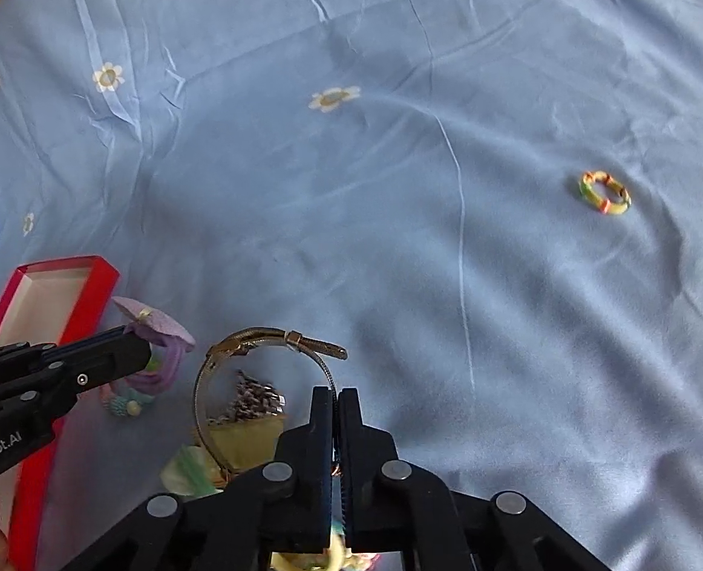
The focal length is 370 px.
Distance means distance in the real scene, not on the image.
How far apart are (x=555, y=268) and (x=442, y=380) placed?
69 mm

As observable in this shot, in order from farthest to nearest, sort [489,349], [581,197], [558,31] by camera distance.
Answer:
1. [558,31]
2. [581,197]
3. [489,349]

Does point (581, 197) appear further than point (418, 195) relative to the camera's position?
No

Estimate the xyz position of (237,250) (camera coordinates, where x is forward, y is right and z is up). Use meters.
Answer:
(0.228, -0.072, 0.023)

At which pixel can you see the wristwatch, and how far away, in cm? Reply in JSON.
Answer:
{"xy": [256, 365], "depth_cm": 18.0}

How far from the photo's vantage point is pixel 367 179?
21.7 centimetres

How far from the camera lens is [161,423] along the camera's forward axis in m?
0.18

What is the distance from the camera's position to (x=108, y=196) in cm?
39.4

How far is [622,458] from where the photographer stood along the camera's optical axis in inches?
3.87

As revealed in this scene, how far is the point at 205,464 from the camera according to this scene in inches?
5.35

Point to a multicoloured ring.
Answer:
[605,193]

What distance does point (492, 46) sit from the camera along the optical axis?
0.823 ft

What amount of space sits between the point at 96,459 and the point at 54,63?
53.3 centimetres

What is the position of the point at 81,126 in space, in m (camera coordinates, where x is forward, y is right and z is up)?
(0.391, -0.377, 0.233)

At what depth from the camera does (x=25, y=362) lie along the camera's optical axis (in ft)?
0.40

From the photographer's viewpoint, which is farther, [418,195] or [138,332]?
[418,195]

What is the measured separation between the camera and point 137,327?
0.474 ft

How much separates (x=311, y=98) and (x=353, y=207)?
0.16 metres

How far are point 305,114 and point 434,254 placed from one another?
19.0 cm
